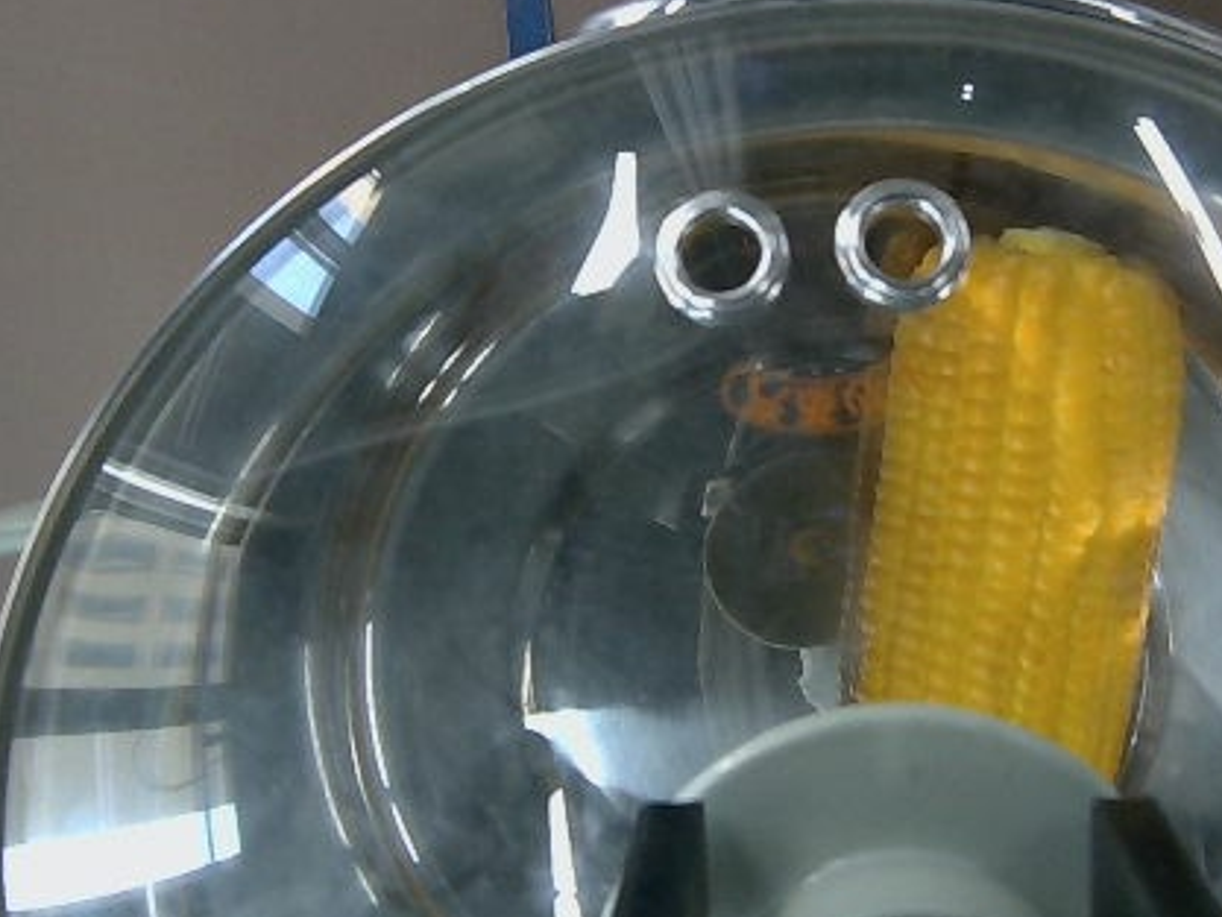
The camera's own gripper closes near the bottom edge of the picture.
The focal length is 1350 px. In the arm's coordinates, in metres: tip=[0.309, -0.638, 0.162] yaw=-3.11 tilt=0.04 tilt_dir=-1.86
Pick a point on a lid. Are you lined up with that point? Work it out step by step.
Lid: at (382, 643)
Spot straight below the gripper: (897, 875)
Gap right in the picture: about -0.086 m
Gap up in the picture: about 0.007 m
Picture right, in the arm's axes = (cos(yaw), sin(yaw)) = (cos(-3.11), sin(-3.11)) = (-1.000, -0.032)
Picture up, in the arm's axes = (-sin(yaw), cos(yaw)) = (0.032, -1.000)
Move = gap right * picture right + gap up * picture up = -0.086 * (-1.000, -0.032) + 0.007 * (0.032, -1.000) = (0.086, -0.004) m
Goal = tip + move = (0.309, -0.638) + (0.086, -0.004) = (0.395, -0.642) m
Distance to move = sqrt(0.086^2 + (-0.004)^2) = 0.086 m
Lined up (within 0.02 m)? 0.086 >= 0.02, so no
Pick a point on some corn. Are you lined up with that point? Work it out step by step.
Corn: at (1024, 467)
Spot straight below the gripper: (897, 875)
Gap right in the picture: about 0.027 m
Gap up in the picture: about 0.040 m
Picture right, in the arm's axes = (cos(yaw), sin(yaw)) = (cos(-3.11), sin(-3.11)) = (-1.000, -0.032)
Picture up, in the arm's axes = (-sin(yaw), cos(yaw)) = (0.032, -1.000)
Move = gap right * picture right + gap up * picture up = 0.027 * (-1.000, -0.032) + 0.040 * (0.032, -1.000) = (-0.026, -0.041) m
Goal = tip + move = (0.309, -0.638) + (-0.026, -0.041) = (0.283, -0.679) m
Distance to move = sqrt((-0.026)^2 + (-0.041)^2) = 0.049 m
Lined up (within 0.02 m)? 0.049 >= 0.02, so no
